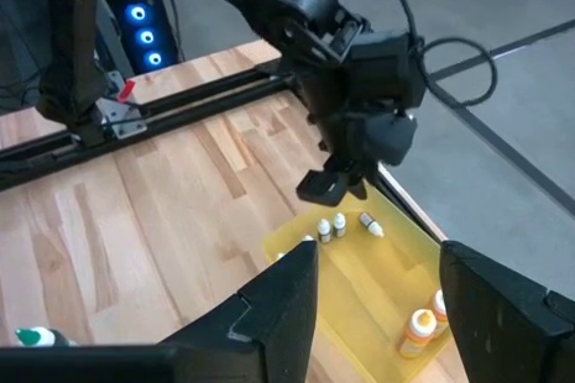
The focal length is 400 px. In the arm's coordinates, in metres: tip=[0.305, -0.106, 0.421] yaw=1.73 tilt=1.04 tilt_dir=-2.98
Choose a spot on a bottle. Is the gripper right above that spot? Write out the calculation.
Bottle: pixel (421, 326)
Going straight down, the gripper lands: below the picture
Offset right in the picture ≈ 0.070 m
Offset up in the picture ≈ 0.109 m
Picture right, in the arm's axes = (cos(yaw), sin(yaw)) = (cos(1.73), sin(1.73)) = (-0.159, 0.987)
Picture up, in the arm's axes = (-sin(yaw), cos(yaw)) = (-0.987, -0.159)
Move = offset right × picture right + offset up × picture up = 0.070 × (-0.159, 0.987) + 0.109 × (-0.987, -0.159) = (-0.119, 0.052) m
New position = tip + move = (0.305, -0.106) + (-0.119, 0.052) = (0.186, -0.054) m
Length of the move = √((-0.119)² + 0.052²) = 0.130 m
Lined up (within 0.02 m)? 0.130 ≥ 0.02, so no
